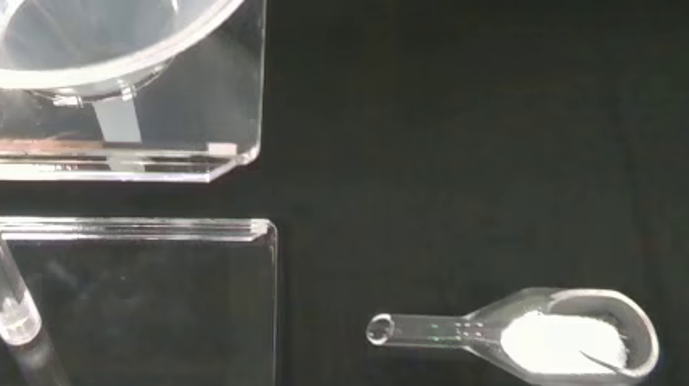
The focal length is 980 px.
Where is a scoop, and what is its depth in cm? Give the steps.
Position in the image: (552, 336)
Endpoints: (366, 331), (659, 341)
Apparent size = √((659 − 366)² + (341 − 331)²) = 293 px
True size ≈ 10.7 cm
Depth = focal length × true size ÷ apparent size = 980 × 10.7 ÷ 293 = 35.8 cm
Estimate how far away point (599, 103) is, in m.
0.45
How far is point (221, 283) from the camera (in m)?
0.40
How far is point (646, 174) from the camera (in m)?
0.43
